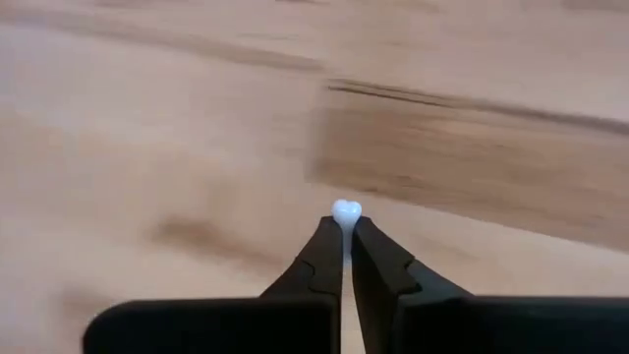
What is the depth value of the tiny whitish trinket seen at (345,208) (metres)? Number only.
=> 0.106
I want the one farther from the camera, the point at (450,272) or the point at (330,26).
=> point at (450,272)
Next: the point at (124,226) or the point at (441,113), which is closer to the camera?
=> point at (441,113)
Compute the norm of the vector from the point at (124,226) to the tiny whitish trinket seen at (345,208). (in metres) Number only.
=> 0.113
